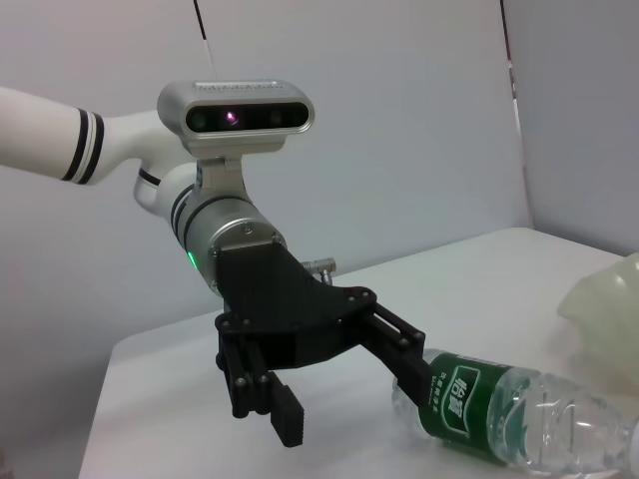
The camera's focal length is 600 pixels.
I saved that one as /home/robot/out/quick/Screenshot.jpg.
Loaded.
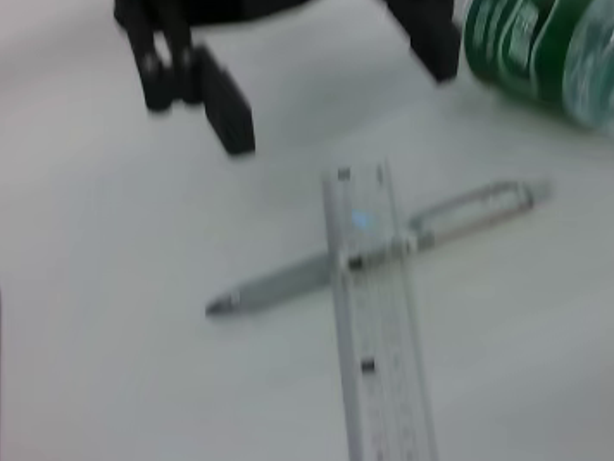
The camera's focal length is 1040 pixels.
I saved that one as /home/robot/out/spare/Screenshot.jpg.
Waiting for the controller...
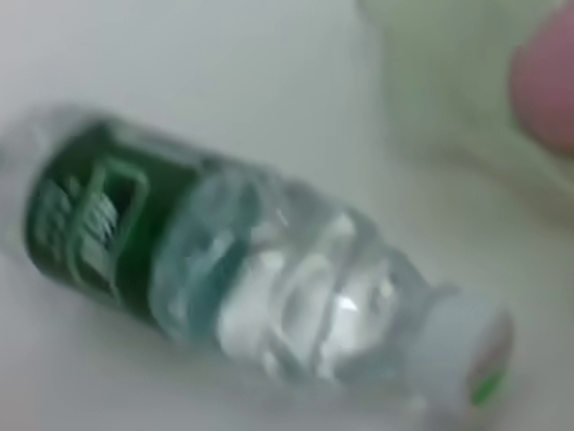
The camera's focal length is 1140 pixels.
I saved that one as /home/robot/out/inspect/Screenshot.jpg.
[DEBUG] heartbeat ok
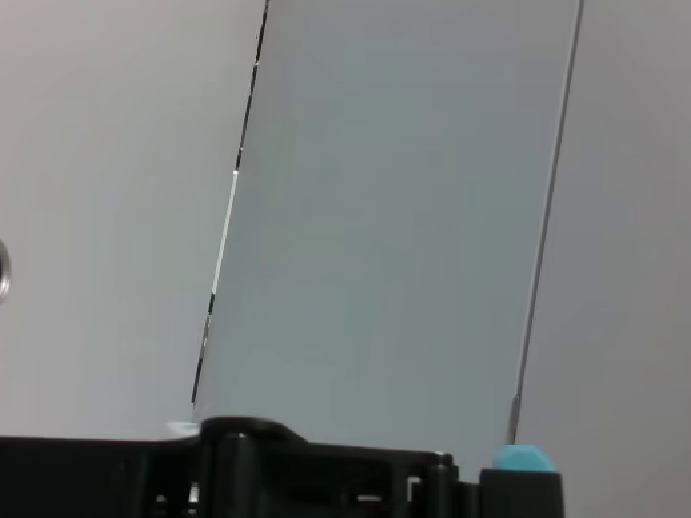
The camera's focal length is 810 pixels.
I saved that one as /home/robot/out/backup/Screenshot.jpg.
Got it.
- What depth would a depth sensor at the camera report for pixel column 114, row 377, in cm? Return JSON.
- {"estimate_cm": 77.3}
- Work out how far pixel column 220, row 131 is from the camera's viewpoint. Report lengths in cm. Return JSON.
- {"estimate_cm": 83.0}
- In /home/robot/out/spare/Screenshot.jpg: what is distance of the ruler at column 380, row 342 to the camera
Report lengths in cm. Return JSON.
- {"estimate_cm": 38.8}
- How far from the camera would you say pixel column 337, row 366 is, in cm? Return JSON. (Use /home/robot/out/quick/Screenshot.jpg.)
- {"estimate_cm": 57.9}
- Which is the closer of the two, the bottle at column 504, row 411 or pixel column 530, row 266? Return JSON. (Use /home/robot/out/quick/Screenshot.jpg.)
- {"estimate": "bottle at column 504, row 411"}
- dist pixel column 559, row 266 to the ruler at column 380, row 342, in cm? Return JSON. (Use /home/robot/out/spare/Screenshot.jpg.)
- {"estimate_cm": 7.4}
